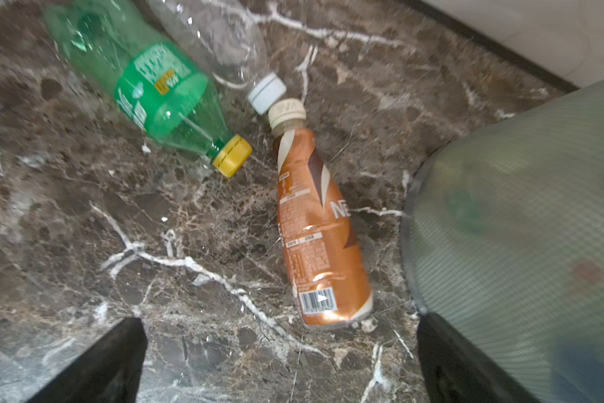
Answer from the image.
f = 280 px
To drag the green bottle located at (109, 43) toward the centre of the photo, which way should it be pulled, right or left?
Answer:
right
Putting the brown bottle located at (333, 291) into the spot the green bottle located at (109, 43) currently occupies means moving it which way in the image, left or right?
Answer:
left
